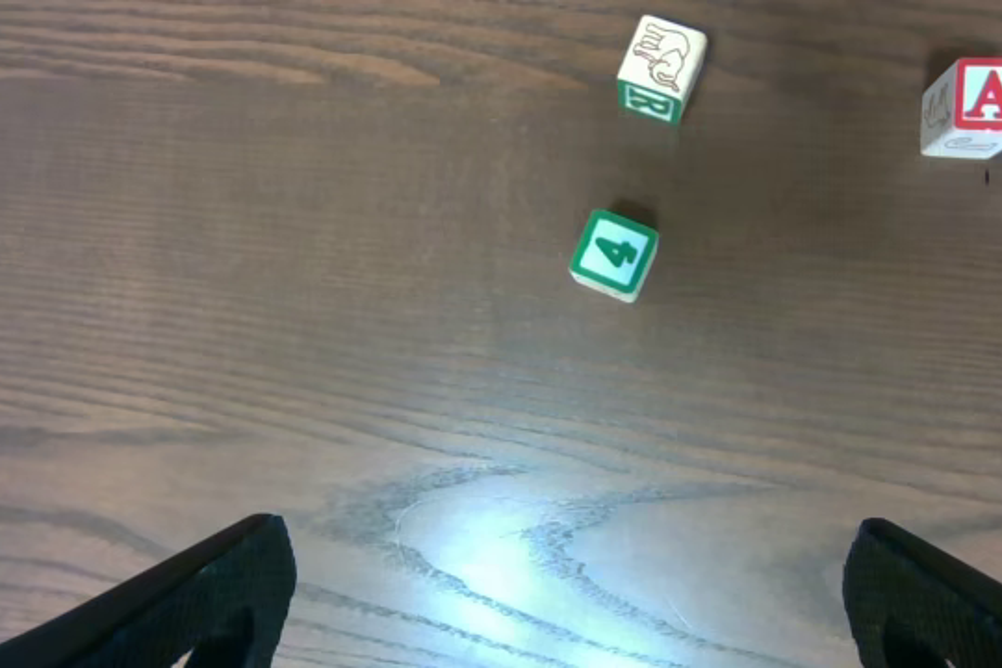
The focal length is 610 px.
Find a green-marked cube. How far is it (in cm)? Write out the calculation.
Position in the image: (618, 244)
Edges: (600, 290), (629, 219)
Size in pixels = sqrt((629 - 600)**2 + (290 - 219)**2) = 77 px
Physical size ~ 3.2 cm
Depth = focal length * physical size / size in pixels = 610 * 3.2 / 77 = 25.4 cm
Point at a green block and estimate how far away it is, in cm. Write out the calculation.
Position in the image: (642, 101)
Edges: (618, 93), (682, 114)
Size in pixels = sqrt((682 - 618)**2 + (114 - 93)**2) = 67 px
Physical size ~ 3.0 cm
Depth = focal length * physical size / size in pixels = 610 * 3.0 / 67 = 27.3 cm
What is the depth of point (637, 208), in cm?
28.3
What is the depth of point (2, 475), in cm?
31.5
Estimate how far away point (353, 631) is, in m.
0.287
